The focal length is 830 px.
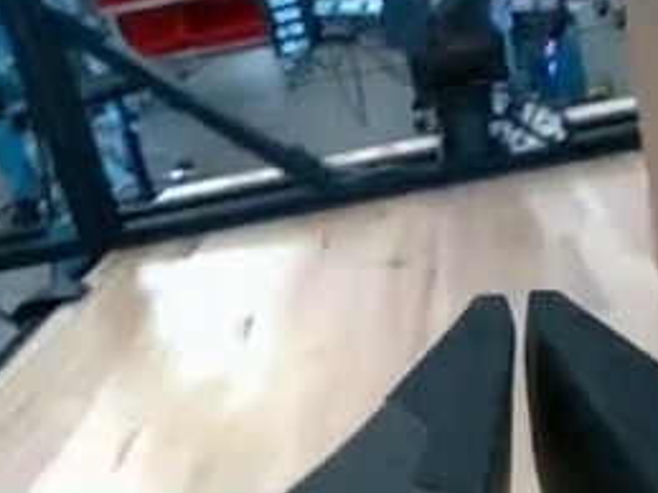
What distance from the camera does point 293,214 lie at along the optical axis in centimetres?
82.5

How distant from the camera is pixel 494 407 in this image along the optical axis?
0.07 metres

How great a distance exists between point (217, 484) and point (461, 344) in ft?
1.21

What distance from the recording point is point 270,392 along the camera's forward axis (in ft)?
1.66

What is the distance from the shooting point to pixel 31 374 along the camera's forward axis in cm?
62.3

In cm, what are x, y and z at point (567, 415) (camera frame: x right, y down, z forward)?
(2.3, 1.7, 7.9)

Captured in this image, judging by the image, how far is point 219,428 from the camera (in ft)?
1.59

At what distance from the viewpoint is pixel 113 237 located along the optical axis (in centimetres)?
85.5

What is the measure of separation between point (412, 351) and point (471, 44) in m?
0.21

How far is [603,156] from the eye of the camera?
0.74 metres

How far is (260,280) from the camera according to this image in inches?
26.97

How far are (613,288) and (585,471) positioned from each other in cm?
45.8

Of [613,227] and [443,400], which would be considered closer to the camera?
[443,400]

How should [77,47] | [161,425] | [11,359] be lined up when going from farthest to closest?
1. [77,47]
2. [11,359]
3. [161,425]

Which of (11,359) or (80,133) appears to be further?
(80,133)

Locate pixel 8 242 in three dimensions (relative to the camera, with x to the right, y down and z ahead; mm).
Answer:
(-326, -6, 910)

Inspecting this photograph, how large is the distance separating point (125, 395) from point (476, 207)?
325mm

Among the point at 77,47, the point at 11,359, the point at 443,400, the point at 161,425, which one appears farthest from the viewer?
the point at 77,47

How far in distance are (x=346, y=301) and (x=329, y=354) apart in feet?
0.25

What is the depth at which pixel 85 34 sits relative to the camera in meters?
0.80

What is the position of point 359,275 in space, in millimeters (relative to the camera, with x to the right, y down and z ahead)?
(26, 22, 640)

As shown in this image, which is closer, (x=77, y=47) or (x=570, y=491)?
(x=570, y=491)

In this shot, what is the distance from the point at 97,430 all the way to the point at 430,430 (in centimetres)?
48.1
